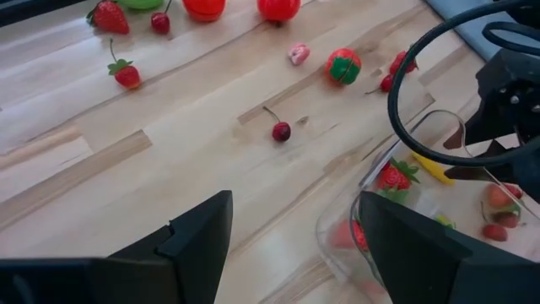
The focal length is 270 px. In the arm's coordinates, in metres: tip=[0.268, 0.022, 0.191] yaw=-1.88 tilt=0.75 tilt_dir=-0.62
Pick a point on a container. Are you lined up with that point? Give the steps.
Container: pixel (339, 242)
Where the gripper would land if lowered vertically: (232, 236)
Offset right in the image ≈ 0.120 m
Offset up in the image ≈ -0.006 m
Image right, in the arm's axes = (cos(yaw), sin(yaw)) = (cos(-1.88), sin(-1.88)) = (-0.304, -0.953)
Image up, in the arm's axes = (-sin(yaw), cos(yaw)) = (0.953, -0.304)
Move = offset right * image right + offset up * image up = 0.120 * (-0.304, -0.953) + (-0.006) * (0.953, -0.304) = (-0.042, -0.113) m
Goal = tip + move = (0.268, 0.022) + (-0.042, -0.113) = (0.226, -0.091) m
Distance to move = sqrt((-0.042)^2 + (-0.113)^2) = 0.121 m
Lined up (within 0.02 m)? 0.121 >= 0.02, so no
